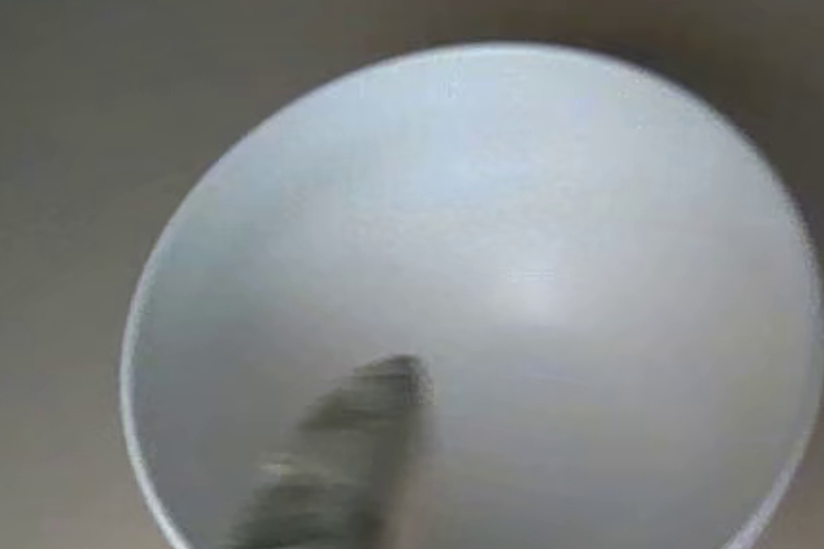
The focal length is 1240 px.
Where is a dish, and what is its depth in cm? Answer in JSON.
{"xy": [484, 317], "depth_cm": 26.0}
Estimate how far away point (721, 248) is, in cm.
23.2
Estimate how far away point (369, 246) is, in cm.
25.4
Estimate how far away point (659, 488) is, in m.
0.234
